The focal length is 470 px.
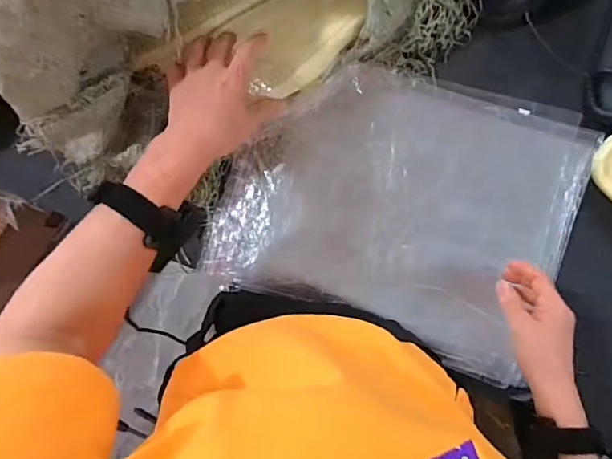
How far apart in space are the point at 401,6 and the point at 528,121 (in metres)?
0.198

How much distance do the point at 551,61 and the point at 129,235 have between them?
1.701 ft

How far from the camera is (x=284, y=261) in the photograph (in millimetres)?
553

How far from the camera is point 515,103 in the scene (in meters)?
0.542

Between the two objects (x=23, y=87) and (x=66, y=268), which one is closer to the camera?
(x=66, y=268)

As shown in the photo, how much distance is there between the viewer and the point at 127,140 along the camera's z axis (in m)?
0.483

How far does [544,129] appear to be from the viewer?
0.540 metres

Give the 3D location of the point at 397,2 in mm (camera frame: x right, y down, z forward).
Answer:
(100, -248, 508)

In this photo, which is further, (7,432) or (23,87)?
(23,87)

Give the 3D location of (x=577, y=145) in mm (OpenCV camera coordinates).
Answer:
(319, -99, 535)

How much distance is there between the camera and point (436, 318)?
1.780 ft

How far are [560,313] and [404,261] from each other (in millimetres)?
176

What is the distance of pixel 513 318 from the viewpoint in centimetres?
44.1

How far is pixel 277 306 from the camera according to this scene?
1.804 ft

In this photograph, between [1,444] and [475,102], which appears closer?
[1,444]

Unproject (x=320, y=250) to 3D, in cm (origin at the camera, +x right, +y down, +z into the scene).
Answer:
(1.7, 2.5, 55.0)

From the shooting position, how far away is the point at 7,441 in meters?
0.201

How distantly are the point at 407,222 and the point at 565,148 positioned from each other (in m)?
0.206

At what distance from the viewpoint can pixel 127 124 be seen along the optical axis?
0.477 m

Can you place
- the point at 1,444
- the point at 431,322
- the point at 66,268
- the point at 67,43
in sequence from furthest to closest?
the point at 431,322 > the point at 67,43 > the point at 66,268 > the point at 1,444

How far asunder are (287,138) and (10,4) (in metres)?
0.292

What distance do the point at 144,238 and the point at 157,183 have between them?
0.146 ft

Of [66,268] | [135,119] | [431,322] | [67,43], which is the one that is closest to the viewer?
[66,268]
